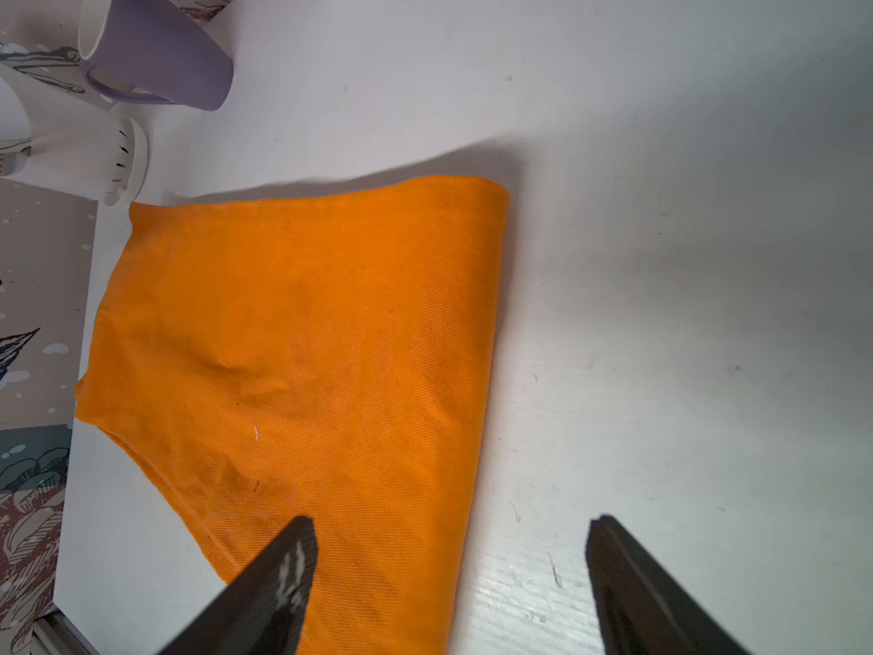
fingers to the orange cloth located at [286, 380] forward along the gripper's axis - 16 cm.
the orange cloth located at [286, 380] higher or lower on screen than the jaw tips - Higher.
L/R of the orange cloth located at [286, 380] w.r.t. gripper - Left.
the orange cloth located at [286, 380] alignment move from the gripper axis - Left 12 cm; down 7 cm.
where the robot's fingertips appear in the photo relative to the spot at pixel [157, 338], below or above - Below.
